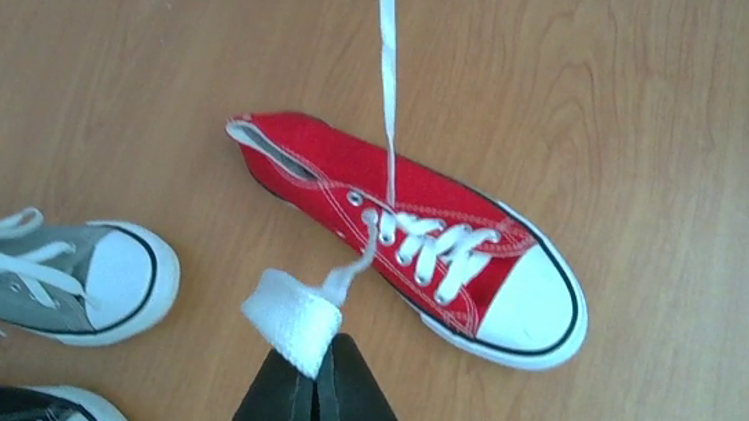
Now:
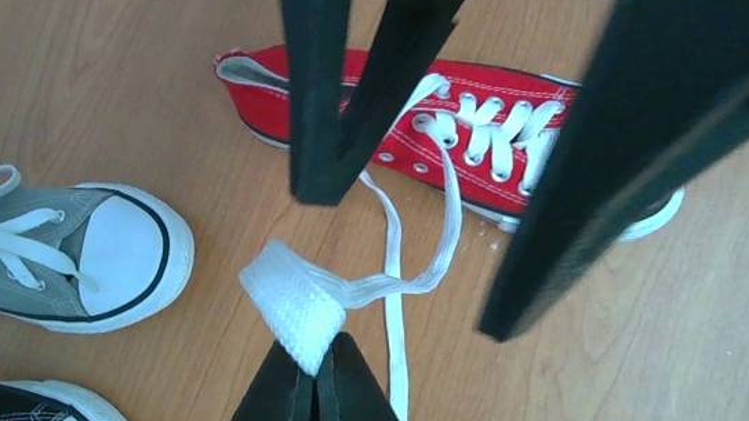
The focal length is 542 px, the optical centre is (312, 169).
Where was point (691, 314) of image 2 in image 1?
[592, 318]
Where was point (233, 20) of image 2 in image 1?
[215, 83]
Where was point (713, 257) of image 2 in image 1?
[611, 269]
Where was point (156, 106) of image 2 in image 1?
[153, 157]
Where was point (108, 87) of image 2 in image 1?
[115, 142]
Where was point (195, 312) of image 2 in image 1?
[182, 327]
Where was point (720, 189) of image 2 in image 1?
[616, 211]
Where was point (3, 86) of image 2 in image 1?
[32, 144]
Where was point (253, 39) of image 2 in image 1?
[230, 98]
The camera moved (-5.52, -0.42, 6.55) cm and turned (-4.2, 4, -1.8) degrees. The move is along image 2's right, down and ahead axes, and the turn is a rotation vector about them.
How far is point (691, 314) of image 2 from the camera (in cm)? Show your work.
Same point in image 1: (592, 318)
Lens distortion: small
Corrected for the turn = (592, 318) rotated by (4.2, -4, 1.8) degrees = (537, 280)
Parallax in x = 537 - 691 = -154 px
Pixels from centre = 537 - 312 = 225 px
Depth = (focal length * move right - pixels from centre * move ahead) / parallax = (542 * (-5.52) - 225 * 6.55) / (-154) = (-2991.84 - 1473.75) / (-154) = -4465.59 / (-154) = 29.0 cm
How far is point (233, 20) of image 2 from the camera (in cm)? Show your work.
Same point in image 1: (215, 83)
Lens distortion: small
Corrected for the turn = (215, 83) rotated by (4.2, -4, 1.8) degrees = (177, 36)
Parallax in x = 177 - 233 = -56 px
Pixels from centre = 177 - 312 = -135 px
Depth = (focal length * move right - pixels from centre * move ahead) / parallax = (542 * (-5.52) - (-135) * 6.55) / (-56) = (-2991.84 - (-884.25)) / (-56) = -2107.59 / (-56) = 37.6 cm
